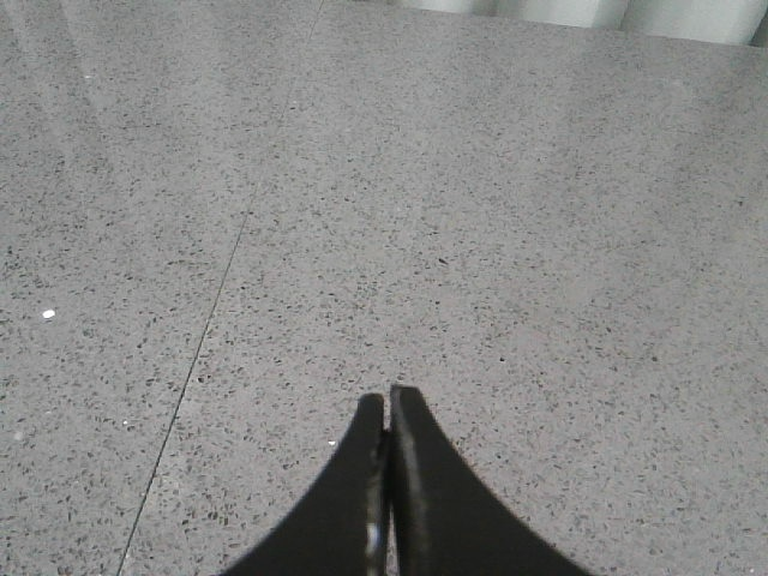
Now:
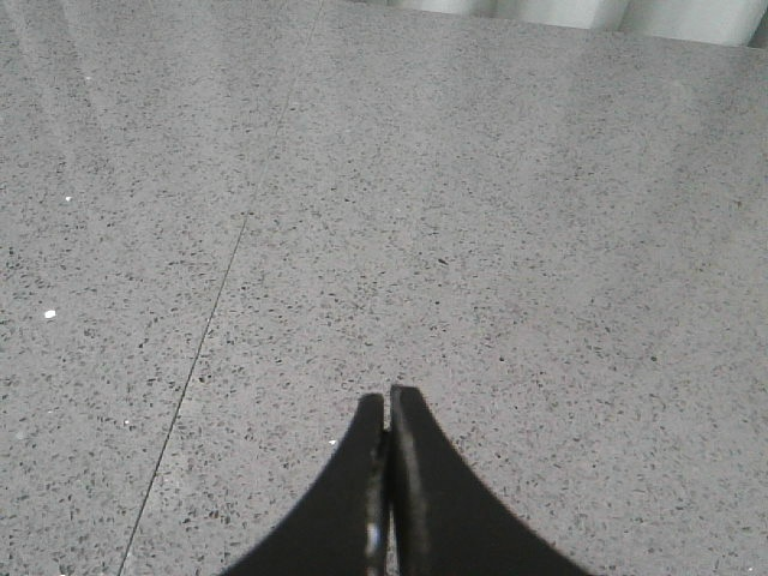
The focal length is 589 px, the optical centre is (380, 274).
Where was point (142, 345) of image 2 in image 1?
[141, 345]
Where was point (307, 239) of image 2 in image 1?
[307, 239]
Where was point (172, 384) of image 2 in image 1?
[170, 384]
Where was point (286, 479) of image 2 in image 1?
[285, 480]
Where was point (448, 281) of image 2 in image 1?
[448, 281]
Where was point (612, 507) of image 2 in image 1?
[613, 508]
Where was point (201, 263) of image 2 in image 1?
[200, 263]
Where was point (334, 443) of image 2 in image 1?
[333, 444]
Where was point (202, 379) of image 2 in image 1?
[201, 380]
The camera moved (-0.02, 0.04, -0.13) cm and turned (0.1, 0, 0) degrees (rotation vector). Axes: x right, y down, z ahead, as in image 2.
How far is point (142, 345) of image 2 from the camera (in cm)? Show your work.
In image 1: (141, 345)
Lens distortion: small
Corrected for the turn = (141, 345) rotated by (-0.1, 0, 0) degrees = (141, 346)
Shift in x = 141 - 142 = -1 px, too small to triangulate
Estimated depth ≈ 29.7 cm
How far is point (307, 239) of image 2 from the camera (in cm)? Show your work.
In image 1: (307, 239)
Lens distortion: small
Corrected for the turn = (307, 239) rotated by (-0.1, 0, 0) degrees = (307, 240)
Shift in y = 240 - 239 = 1 px, too small to triangulate
Estimated depth ≈ 35.9 cm
